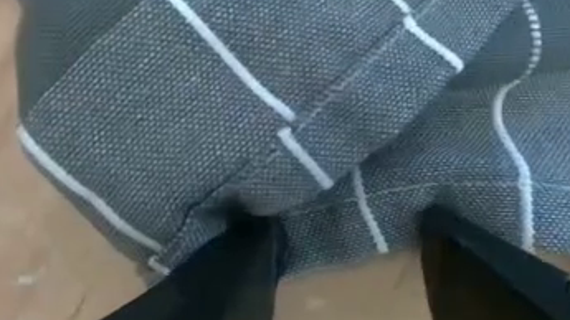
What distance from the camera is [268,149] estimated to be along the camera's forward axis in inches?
3.41

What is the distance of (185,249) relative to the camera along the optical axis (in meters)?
0.090

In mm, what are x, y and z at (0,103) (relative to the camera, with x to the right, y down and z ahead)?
(-52, -10, 97)

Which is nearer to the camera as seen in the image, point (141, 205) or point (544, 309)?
point (544, 309)

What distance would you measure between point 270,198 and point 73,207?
1.42 inches

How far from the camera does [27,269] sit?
0.314 feet

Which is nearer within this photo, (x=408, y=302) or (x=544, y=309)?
(x=544, y=309)

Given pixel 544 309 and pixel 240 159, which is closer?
pixel 544 309

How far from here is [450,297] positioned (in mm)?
90

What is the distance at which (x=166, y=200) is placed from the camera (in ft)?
0.287

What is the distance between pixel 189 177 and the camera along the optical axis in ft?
0.285

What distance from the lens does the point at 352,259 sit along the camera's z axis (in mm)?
95

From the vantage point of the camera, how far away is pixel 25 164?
97 mm

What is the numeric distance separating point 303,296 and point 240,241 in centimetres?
1.7

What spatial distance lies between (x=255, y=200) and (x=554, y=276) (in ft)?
0.151

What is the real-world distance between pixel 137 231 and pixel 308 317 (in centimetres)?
3.3

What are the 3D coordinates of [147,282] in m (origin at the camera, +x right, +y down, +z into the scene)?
(-0.024, 0.022, 0.094)

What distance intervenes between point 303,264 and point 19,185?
2.10 inches

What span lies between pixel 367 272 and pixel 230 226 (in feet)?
0.084

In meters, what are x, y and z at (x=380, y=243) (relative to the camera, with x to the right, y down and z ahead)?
(0.017, 0.015, 0.095)

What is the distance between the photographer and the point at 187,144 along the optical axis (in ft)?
0.285
